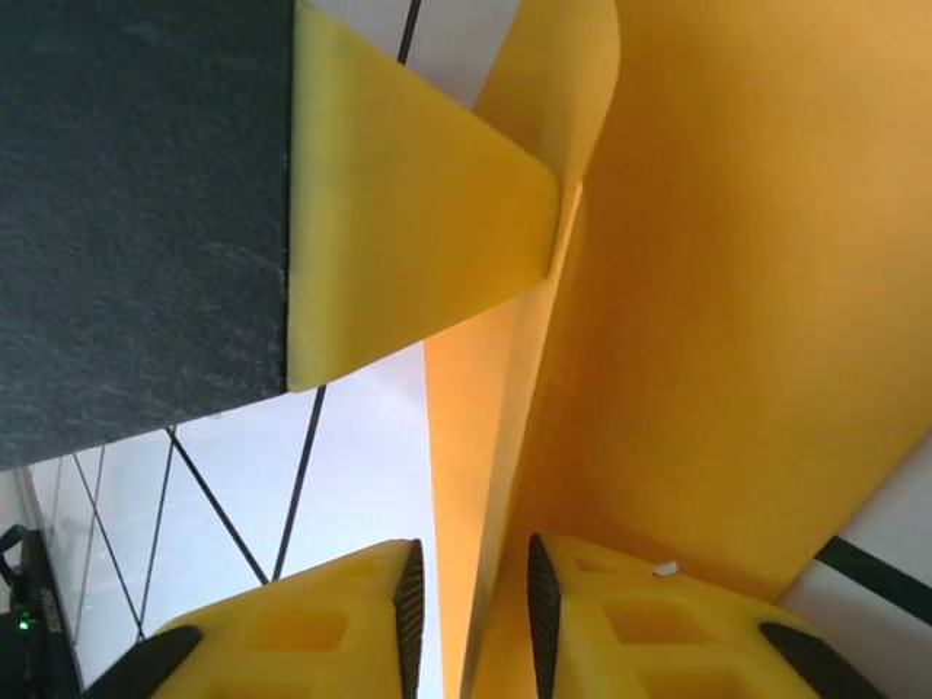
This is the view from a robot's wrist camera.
Say whether the dark textured block at column 147, row 108 is less than 40 millimeters from the pincer tips. Answer yes or no. Answer: No
